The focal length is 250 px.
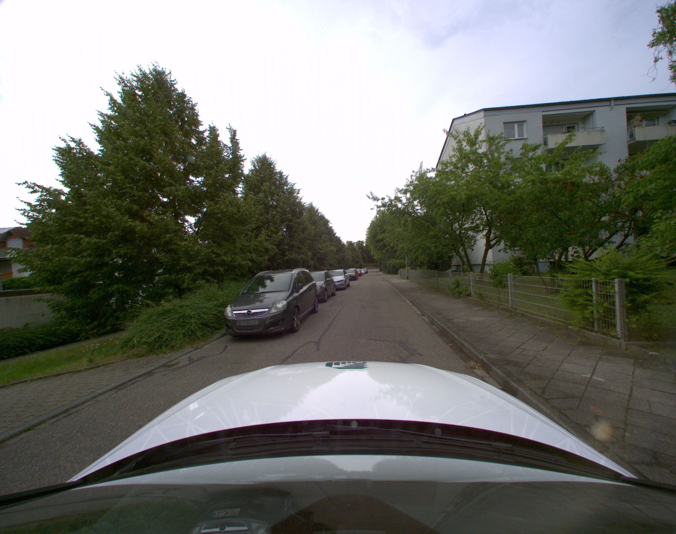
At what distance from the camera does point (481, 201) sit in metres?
10.2

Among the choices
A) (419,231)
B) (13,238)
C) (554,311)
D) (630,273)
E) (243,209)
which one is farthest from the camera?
(13,238)

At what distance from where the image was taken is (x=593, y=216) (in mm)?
6530

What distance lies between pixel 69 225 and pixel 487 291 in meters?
13.4

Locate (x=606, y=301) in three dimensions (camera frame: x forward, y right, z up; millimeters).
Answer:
(4045, 4220, -567)

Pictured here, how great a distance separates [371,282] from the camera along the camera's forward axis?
2524 cm

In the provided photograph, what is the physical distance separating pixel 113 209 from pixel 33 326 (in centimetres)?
883

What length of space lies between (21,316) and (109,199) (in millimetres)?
8356

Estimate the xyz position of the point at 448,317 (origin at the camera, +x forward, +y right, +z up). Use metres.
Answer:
(6.59, 2.75, -1.34)

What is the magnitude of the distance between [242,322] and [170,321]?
6.12 ft

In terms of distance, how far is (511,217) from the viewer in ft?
29.7

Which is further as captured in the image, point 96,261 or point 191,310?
point 96,261

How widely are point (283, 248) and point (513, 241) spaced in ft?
44.2

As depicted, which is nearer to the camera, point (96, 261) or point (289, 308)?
point (289, 308)

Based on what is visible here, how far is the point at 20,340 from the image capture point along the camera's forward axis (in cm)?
980

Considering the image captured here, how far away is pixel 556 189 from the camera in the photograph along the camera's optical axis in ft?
24.3

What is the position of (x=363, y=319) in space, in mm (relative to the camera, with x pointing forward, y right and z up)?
(7279, 589, -1539)

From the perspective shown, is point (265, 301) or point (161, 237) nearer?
point (265, 301)

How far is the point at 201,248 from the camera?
8.43 m

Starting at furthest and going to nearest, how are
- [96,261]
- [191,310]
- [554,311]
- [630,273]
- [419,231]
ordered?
[419,231] > [96,261] > [191,310] > [554,311] > [630,273]

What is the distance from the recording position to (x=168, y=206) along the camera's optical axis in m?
9.09

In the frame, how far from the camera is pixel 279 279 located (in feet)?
29.0

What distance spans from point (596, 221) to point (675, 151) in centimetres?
481
